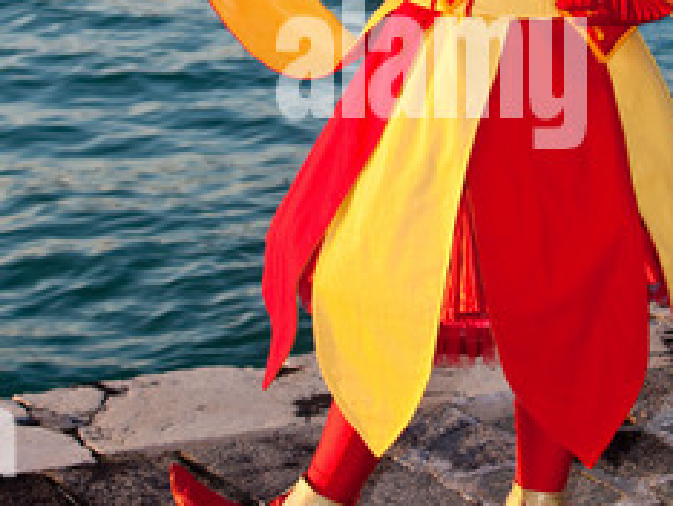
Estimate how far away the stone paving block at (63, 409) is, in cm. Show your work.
Edges: (10, 402), (105, 394)
Actual size ≈ 18.2 cm
Size in pixels = √((105 - 10)² + (402 - 394)²) = 95 px
Focal length ≈ 2100 px
Distance = focal length · actual size / size in pixels = 2100 · 18.2 / 95 = 402.3 cm
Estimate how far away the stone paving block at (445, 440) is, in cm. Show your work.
Edges: (412, 422), (512, 469)
Actual size ≈ 19.9 cm
Size in pixels = √((512 - 412)² + (469 - 422)²) = 110 px
Distance = focal length · actual size / size in pixels = 2100 · 19.9 / 110 = 379.9 cm
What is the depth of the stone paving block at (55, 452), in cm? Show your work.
Edges: (16, 457), (92, 457)
Actual size ≈ 13.6 cm
Size in pixels = 92 - 16 = 76 px
Distance = focal length · actual size / size in pixels = 2100 · 13.6 / 76 = 375.8 cm
